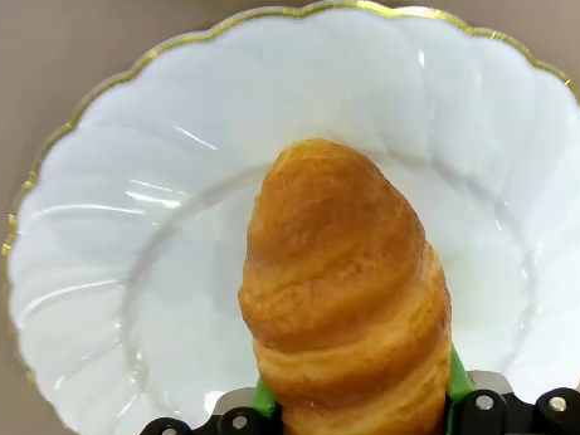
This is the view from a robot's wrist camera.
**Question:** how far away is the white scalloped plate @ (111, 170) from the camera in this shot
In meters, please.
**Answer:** roughly 0.110 meters

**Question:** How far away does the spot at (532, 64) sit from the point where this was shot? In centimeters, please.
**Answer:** roughly 9.9 centimeters

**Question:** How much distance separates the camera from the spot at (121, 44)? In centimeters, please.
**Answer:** roughly 10.6 centimeters

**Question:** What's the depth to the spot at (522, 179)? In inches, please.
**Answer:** roughly 4.6 inches

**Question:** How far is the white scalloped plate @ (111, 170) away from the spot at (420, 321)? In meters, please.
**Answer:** roughly 0.084 meters

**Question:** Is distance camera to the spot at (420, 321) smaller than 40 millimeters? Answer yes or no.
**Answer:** no

